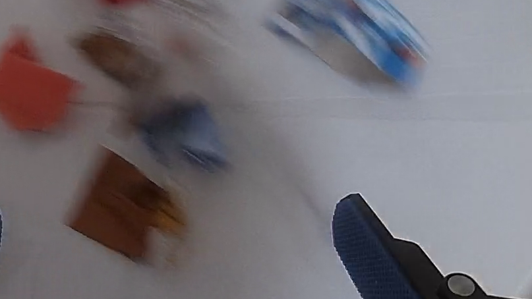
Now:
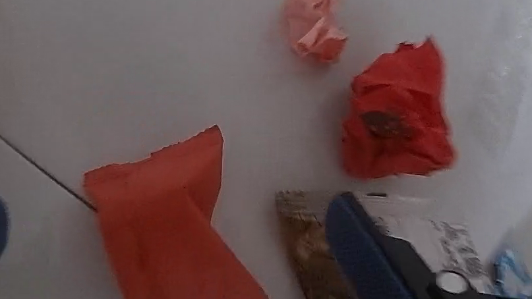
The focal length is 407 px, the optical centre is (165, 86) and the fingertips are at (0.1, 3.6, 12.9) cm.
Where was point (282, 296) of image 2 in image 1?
[99, 83]
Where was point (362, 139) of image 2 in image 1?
out of view
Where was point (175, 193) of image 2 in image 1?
[9, 59]
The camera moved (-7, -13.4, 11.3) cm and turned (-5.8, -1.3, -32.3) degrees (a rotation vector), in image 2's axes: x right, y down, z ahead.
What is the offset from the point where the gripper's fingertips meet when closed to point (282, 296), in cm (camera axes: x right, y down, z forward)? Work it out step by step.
Same point in image 1: (99, 83)
Lens distortion: too large to triangulate
Depth by eye ~ 15.0 cm
Right of the camera ~ 4.9 cm
Down from the camera ~ 8.8 cm
From the fingertips = (right, down, depth) - fingertips = (4.9, 8.8, 15.0) - (0.1, 3.6, 12.9) = (4.8, 5.2, 2.1) cm
Would closing now pinch that exact spot? no
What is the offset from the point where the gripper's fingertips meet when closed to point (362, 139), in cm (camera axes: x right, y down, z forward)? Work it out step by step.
Same point in image 1: out of view, so can't triangulate
Depth by eye ~ 15.5 cm
Right of the camera ~ 8.2 cm
Down from the camera ~ 2.2 cm
From the fingertips = (right, down, depth) - fingertips = (8.2, 2.2, 15.5) - (0.1, 3.6, 12.9) = (8.1, -1.4, 2.6) cm
Would closing now pinch that exact spot? no
